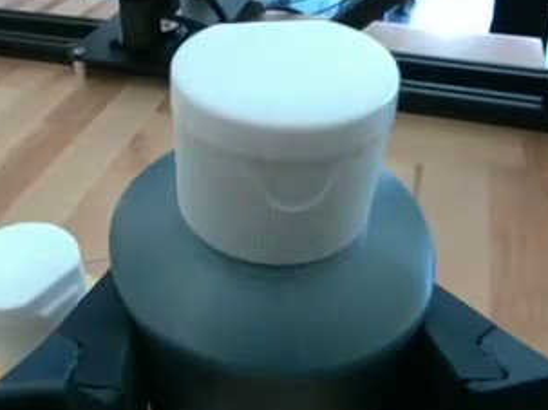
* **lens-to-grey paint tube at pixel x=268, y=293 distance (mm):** 74
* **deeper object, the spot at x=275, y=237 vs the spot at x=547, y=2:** spot at x=547, y=2
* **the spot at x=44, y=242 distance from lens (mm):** 126
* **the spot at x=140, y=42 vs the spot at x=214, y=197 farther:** spot at x=140, y=42
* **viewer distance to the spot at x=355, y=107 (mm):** 65
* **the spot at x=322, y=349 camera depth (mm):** 72
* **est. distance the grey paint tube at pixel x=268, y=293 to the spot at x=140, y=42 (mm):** 501
